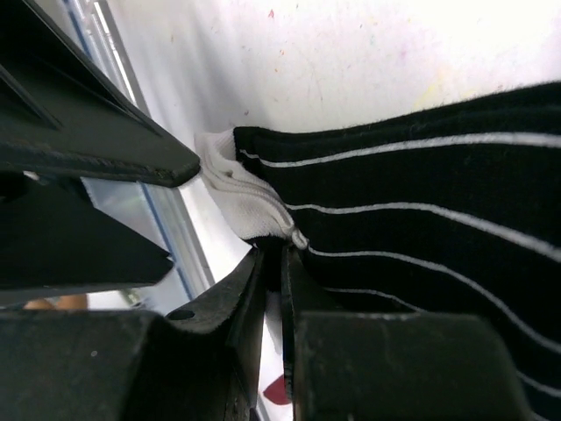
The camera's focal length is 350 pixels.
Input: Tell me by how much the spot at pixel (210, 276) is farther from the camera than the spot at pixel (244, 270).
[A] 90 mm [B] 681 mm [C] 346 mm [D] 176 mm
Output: [D] 176 mm
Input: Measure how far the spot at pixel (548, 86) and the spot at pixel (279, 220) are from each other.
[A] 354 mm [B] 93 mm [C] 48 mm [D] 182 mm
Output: [B] 93 mm
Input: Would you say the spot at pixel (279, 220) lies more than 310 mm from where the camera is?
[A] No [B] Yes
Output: [A] No
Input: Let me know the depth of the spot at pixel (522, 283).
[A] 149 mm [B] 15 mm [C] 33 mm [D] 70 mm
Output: [D] 70 mm
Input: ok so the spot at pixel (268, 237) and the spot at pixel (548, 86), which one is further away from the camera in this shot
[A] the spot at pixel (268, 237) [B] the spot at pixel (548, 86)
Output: [A] the spot at pixel (268, 237)
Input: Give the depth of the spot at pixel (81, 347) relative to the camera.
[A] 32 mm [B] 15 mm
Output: [A] 32 mm
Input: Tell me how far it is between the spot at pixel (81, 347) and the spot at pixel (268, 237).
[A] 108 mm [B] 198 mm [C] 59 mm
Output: [A] 108 mm
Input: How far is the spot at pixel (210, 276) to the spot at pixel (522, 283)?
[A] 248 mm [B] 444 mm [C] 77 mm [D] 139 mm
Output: [A] 248 mm
